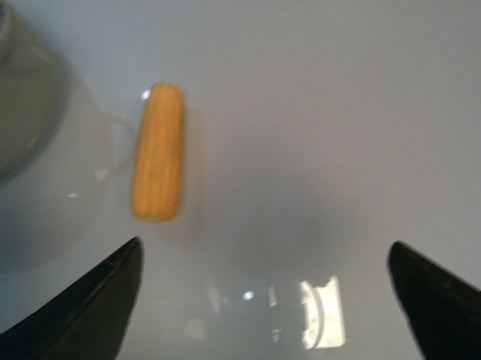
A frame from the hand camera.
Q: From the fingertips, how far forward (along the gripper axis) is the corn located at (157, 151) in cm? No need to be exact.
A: I'd say 20 cm.
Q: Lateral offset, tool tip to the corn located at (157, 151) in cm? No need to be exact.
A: It's 9 cm to the left.
